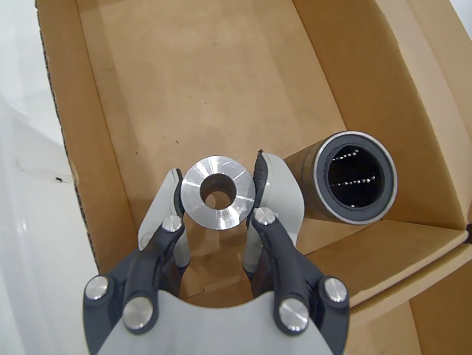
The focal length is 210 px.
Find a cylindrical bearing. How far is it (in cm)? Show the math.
Location: (212, 174)
Edges: (181, 192), (254, 192)
Size in pixels = 254 - 181 = 73 px
True size ≈ 3.8 cm
Depth = focal length × true size / size in pixels = 210 × 3.8 / 73 = 10.9 cm
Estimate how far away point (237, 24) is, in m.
0.191
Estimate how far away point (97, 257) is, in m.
0.095
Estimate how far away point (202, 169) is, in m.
0.110
